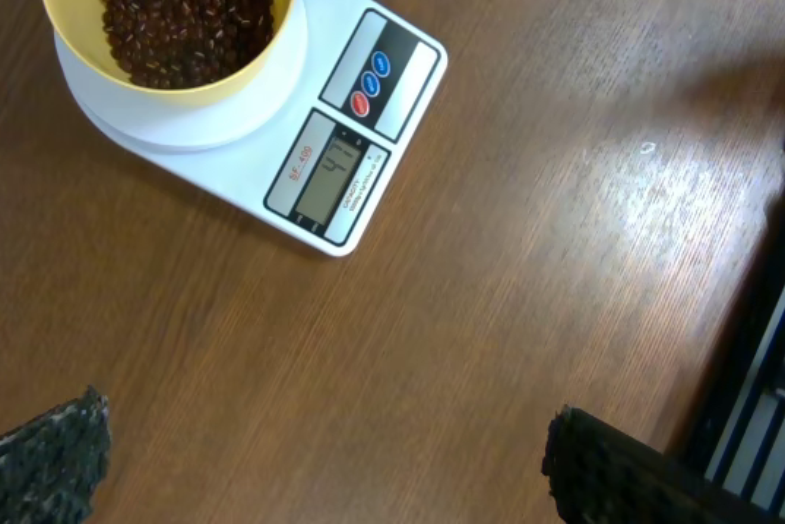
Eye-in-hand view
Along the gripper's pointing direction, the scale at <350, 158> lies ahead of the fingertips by 22 cm.
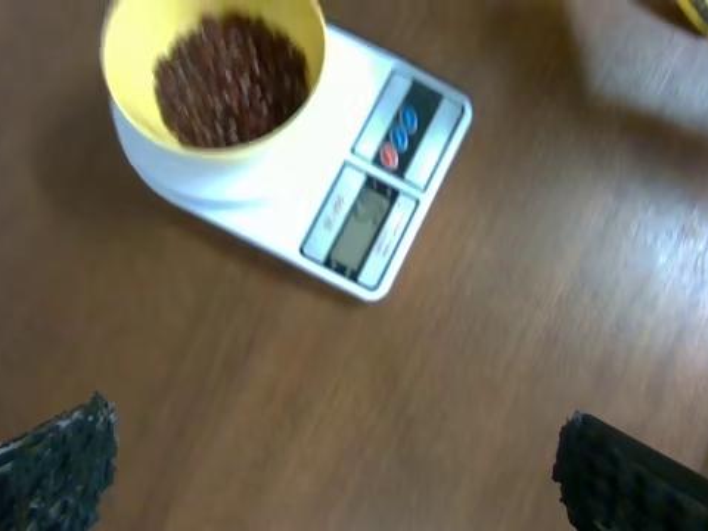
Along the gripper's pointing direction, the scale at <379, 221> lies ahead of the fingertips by 22 cm.
